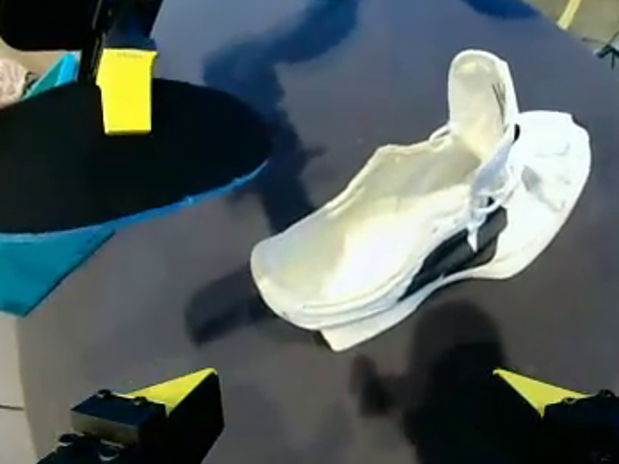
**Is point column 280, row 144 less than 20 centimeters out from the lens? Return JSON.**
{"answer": false}

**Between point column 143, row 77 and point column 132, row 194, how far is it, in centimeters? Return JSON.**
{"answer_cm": 5.9}

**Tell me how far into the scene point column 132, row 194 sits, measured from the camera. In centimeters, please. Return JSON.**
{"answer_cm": 12.6}

